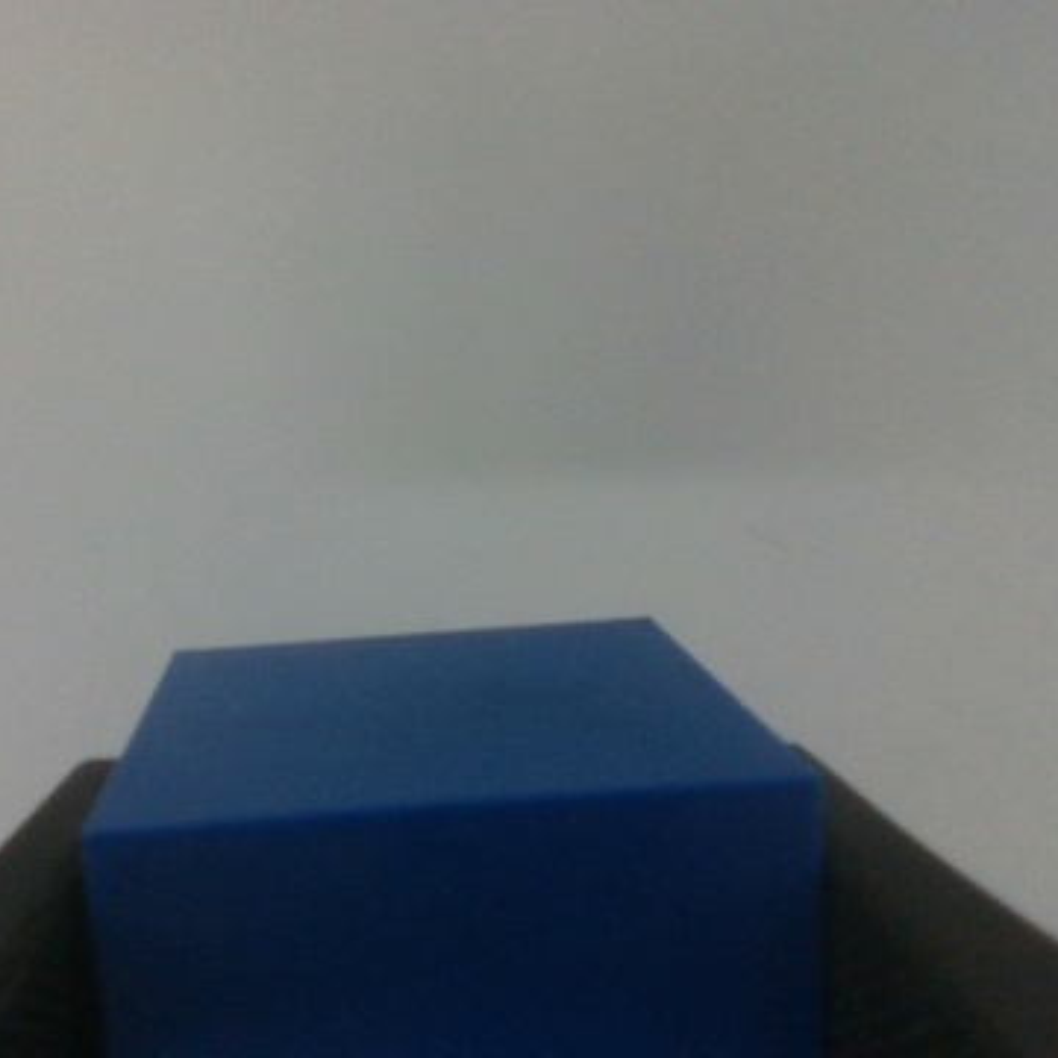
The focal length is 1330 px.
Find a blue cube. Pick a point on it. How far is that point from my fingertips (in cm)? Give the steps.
Where the fingertips would meet: pixel (454, 876), depth ≈ 11.9 cm
Blue cube: pixel (454, 839), depth ≈ 10.5 cm
Ahead = object depth - fingertip depth = 10.5 - 11.9 = -1.4 cm
Right of the fingertips ≈ -0.1 cm
Down from the fingertips ≈ -0.7 cm
Total distance = sqrt(ahead^2 + right^2 + down^2) = sqrt((-1.4)^2 + (-0.1)^2 + (-0.7)^2) = 1.6 cm
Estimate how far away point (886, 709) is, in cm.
21.9
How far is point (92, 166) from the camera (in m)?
0.206
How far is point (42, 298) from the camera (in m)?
0.206
